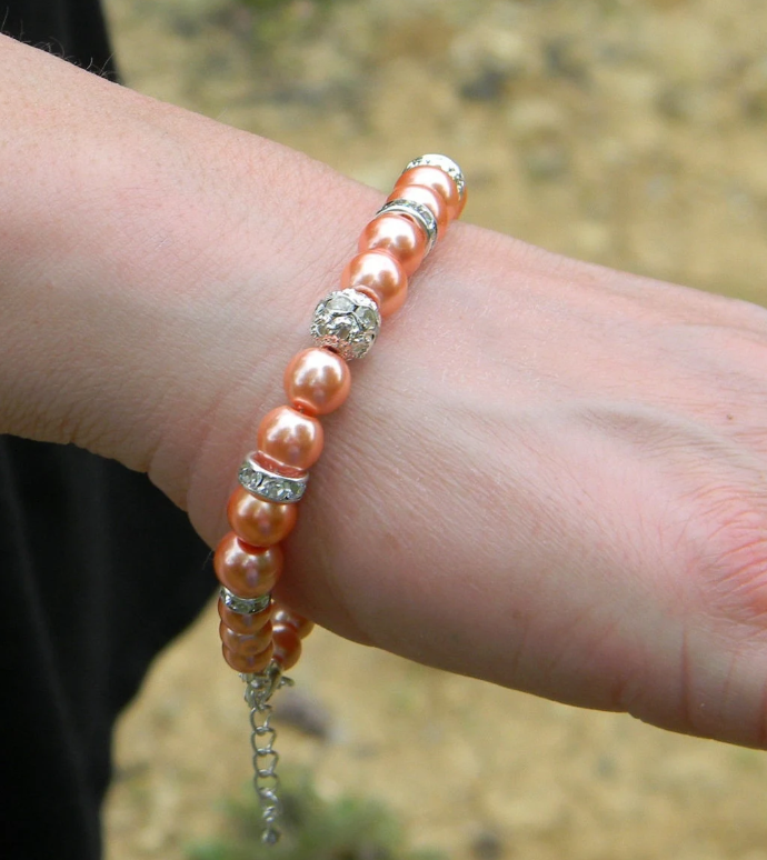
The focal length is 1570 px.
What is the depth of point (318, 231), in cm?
19.9
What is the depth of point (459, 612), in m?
0.185
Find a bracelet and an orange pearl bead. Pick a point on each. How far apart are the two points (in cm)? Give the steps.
Bracelet: pixel (302, 443), depth ≈ 18.5 cm
Orange pearl bead: pixel (259, 518), depth ≈ 18.6 cm
Gap across the image ≈ 1.0 cm
Depth gap = 18.6 - 18.5 = 0.1 cm
Total distance = √(gap across the image² + depth gap²) = √(1.0² + 0.1²) = 1.0 cm
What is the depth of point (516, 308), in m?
0.201
